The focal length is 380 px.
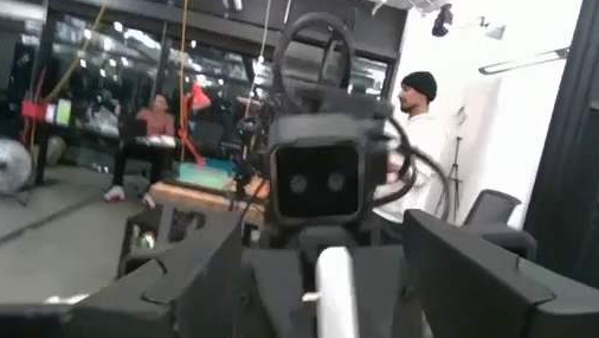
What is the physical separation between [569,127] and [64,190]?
14.751 ft

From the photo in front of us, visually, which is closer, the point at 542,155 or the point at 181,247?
the point at 181,247

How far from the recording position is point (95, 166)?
4.446 m

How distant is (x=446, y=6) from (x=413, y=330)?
4.708 metres

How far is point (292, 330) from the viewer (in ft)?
0.452

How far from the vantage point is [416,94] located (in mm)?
2426

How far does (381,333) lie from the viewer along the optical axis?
136 millimetres

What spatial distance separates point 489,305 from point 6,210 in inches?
157.10

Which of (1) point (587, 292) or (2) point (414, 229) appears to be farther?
(2) point (414, 229)

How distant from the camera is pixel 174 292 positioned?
6.2 centimetres

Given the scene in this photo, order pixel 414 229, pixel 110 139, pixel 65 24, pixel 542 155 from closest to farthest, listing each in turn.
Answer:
1. pixel 414 229
2. pixel 542 155
3. pixel 110 139
4. pixel 65 24

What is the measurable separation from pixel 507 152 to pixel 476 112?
61.7cm

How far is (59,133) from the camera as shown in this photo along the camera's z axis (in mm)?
3759

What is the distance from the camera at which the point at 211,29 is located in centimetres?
447.4

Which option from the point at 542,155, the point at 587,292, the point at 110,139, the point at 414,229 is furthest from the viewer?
the point at 110,139

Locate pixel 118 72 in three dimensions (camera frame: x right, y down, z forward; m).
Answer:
(-2.073, -1.101, 4.321)

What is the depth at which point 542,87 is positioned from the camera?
342.6 centimetres

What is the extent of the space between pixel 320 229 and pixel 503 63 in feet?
14.082

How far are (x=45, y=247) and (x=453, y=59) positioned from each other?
4.253 metres

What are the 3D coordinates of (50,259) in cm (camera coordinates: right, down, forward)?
(-171.4, 61.9, 258.8)

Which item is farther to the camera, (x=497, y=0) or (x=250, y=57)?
(x=250, y=57)

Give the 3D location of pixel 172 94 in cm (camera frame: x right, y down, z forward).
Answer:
(-149.0, -87.3, 443.6)

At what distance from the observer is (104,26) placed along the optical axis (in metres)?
4.280
